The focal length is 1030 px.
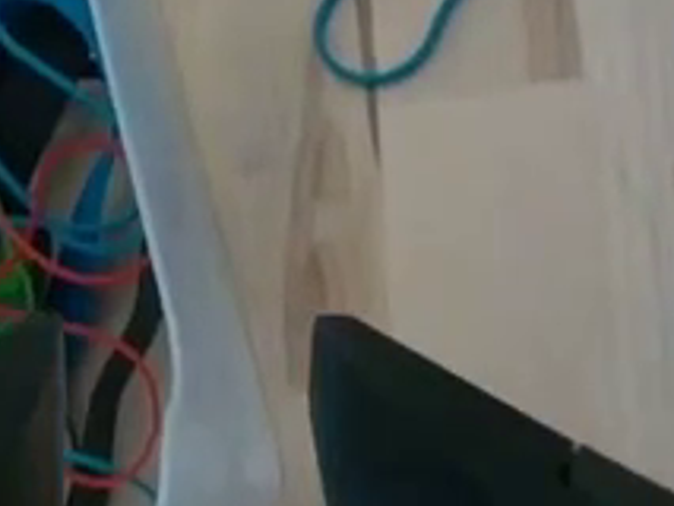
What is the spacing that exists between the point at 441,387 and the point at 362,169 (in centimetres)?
15.2

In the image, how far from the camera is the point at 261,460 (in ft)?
0.759

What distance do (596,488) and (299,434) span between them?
0.160 meters

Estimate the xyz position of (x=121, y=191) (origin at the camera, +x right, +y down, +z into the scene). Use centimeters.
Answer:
(-5.1, -1.5, 24.0)

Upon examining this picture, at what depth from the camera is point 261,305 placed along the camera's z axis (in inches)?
9.42

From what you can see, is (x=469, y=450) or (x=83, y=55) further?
(x=83, y=55)

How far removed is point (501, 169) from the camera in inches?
9.13

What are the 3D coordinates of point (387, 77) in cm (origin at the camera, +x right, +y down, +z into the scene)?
(1.1, -4.0, 24.2)

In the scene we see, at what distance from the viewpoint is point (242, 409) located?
235 mm

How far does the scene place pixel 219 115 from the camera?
9.92 inches

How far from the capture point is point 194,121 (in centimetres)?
25.3

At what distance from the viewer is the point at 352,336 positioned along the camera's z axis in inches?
4.07

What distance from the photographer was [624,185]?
8.85 inches

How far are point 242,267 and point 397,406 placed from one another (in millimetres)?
158

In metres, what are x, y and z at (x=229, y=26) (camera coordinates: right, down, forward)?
(-0.027, -0.057, 0.257)

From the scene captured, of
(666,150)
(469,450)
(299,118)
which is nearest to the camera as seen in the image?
(469,450)

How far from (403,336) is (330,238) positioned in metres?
0.027

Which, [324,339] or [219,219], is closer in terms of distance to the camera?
[324,339]

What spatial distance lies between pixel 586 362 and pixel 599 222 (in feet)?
0.093

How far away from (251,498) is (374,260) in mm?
59

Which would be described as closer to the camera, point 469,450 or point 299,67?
point 469,450

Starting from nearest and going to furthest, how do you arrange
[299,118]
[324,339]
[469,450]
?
[469,450] < [324,339] < [299,118]

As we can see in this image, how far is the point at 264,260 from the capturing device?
9.50 inches
